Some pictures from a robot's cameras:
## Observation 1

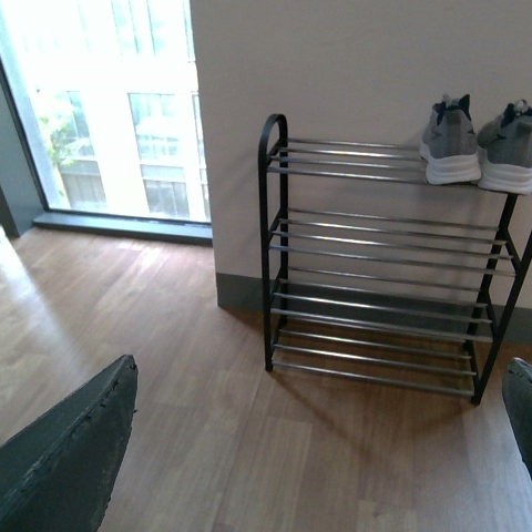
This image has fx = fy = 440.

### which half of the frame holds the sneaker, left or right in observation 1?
right

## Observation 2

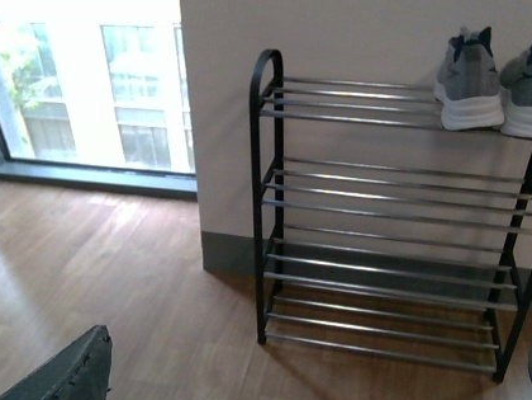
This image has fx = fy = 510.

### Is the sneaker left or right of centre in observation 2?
right

